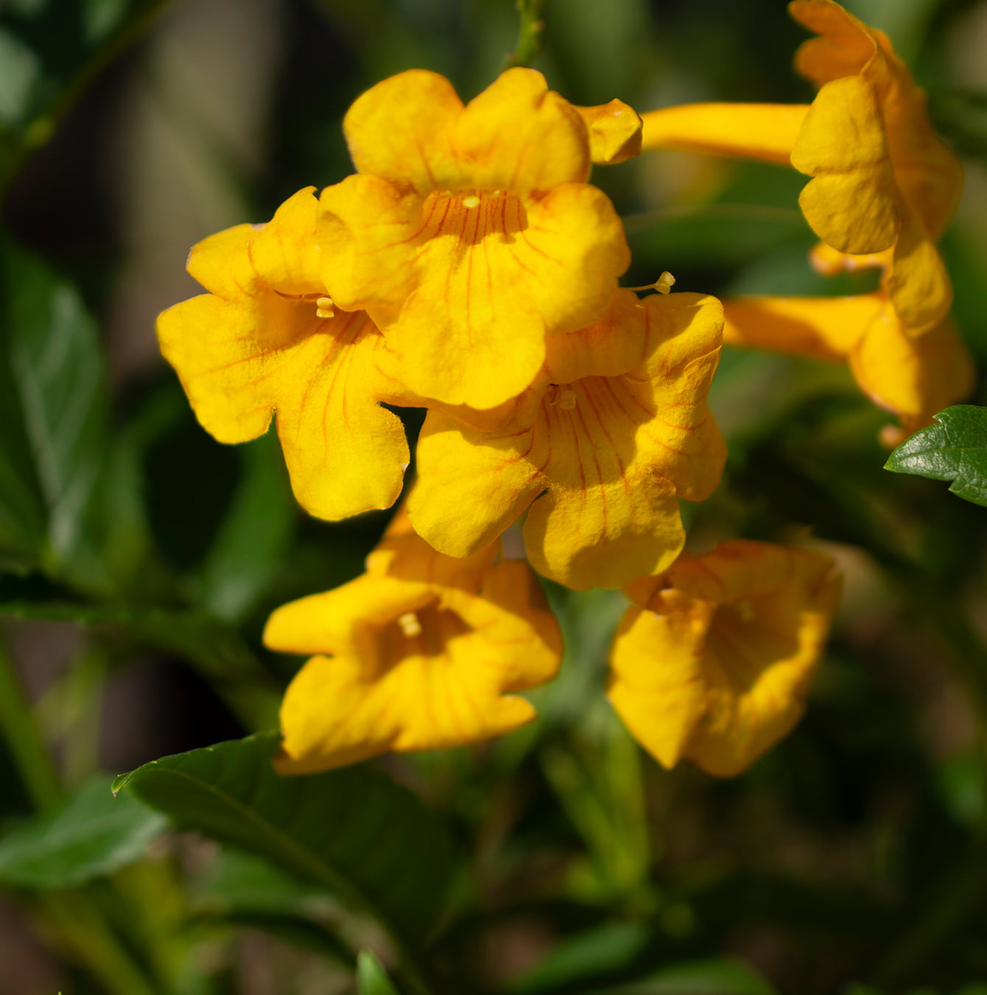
The blurred leaf at [311, 825] — depth? Measure in m. Number only. 0.185
